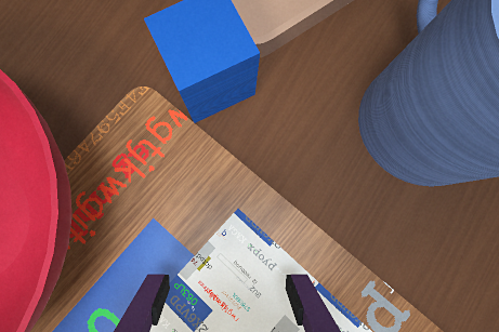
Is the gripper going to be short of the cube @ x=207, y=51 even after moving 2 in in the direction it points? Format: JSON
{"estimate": false}

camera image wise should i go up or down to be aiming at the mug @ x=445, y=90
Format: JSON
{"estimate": "up"}

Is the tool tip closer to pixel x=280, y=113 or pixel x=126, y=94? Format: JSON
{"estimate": "pixel x=280, y=113"}

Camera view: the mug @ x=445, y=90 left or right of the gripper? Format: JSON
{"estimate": "right"}

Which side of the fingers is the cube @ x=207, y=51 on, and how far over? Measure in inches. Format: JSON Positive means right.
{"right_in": -0.4}

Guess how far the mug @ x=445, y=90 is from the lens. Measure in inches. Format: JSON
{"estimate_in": 4.1}

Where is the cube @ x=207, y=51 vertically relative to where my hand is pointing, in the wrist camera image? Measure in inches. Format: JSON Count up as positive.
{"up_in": 4.7}

